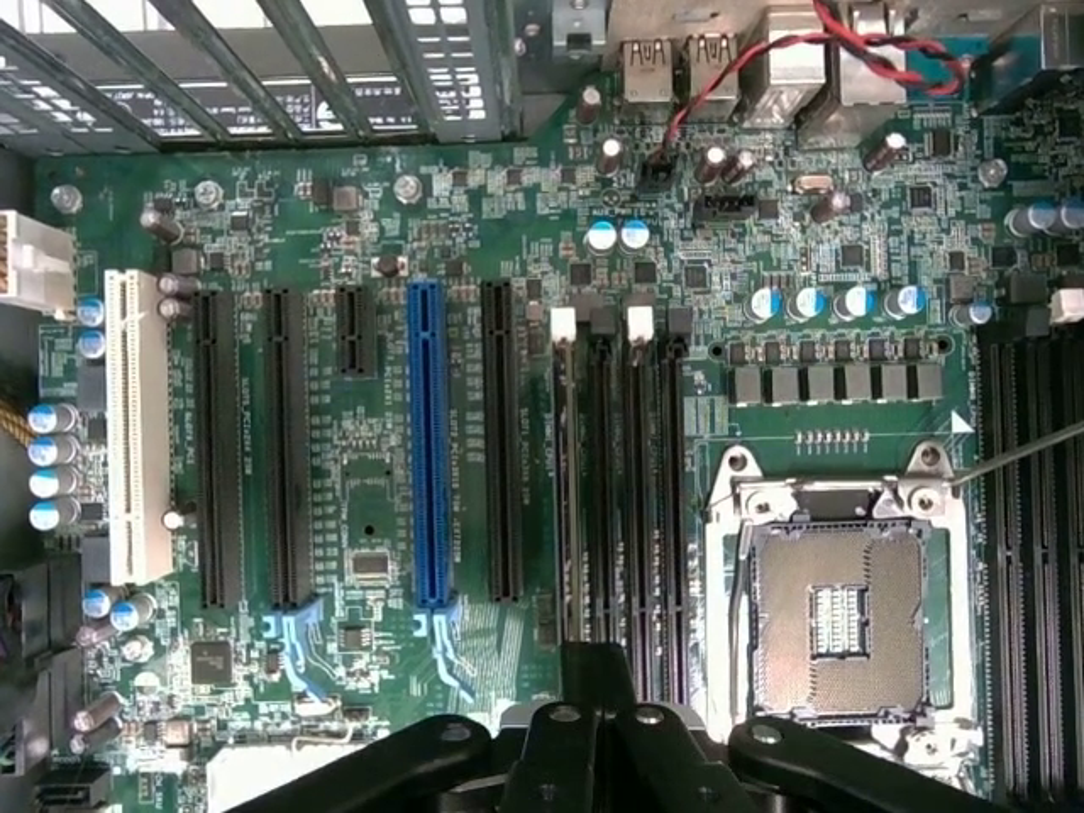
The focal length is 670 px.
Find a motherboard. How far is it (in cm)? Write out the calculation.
Location: (442, 414)
Edges: (43, 453), (976, 430)
Apparent span = sqrt((976 - 43)^2 + (453 - 430)^2) = 933 px
Actual span: about 26.7 cm
Depth = focal length * actual span / apparent span = 670 * 26.7 / 933 = 19.2 cm
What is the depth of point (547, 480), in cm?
19.3
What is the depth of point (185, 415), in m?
0.19
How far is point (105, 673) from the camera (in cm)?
19.3
